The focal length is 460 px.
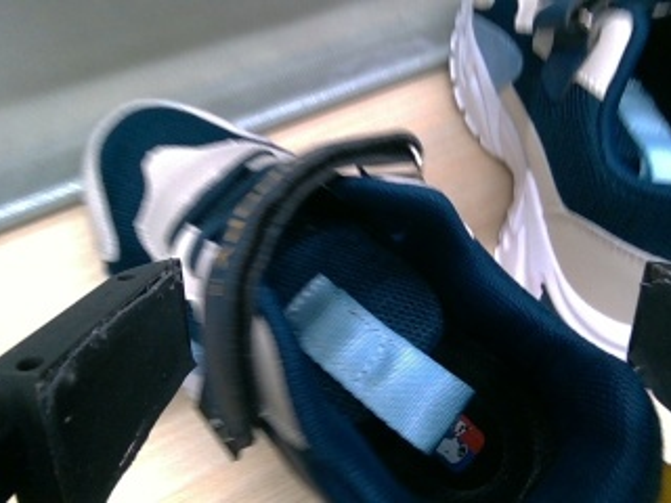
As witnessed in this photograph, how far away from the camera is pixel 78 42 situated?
256 mm

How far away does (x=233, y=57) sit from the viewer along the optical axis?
25.0cm

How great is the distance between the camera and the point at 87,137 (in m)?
0.227

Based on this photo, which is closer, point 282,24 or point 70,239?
point 70,239

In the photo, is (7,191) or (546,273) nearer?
(546,273)

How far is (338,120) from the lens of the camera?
237mm

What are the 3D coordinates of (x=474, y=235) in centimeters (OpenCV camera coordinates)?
(6.5, -0.7, 20.7)

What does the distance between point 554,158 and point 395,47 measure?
0.135 metres

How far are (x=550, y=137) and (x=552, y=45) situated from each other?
0.033m

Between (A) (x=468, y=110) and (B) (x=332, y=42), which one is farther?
(B) (x=332, y=42)

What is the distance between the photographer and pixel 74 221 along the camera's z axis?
0.213m

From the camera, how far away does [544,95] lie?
0.157 metres

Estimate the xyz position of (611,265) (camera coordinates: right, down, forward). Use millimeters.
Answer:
(86, 4, 135)

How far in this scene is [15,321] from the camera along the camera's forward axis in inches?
7.63

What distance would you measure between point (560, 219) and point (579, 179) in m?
0.018

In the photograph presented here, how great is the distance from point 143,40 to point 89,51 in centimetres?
2.8

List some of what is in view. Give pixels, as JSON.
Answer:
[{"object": "loose strap", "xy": [248, 273]}]

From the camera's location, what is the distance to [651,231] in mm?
121
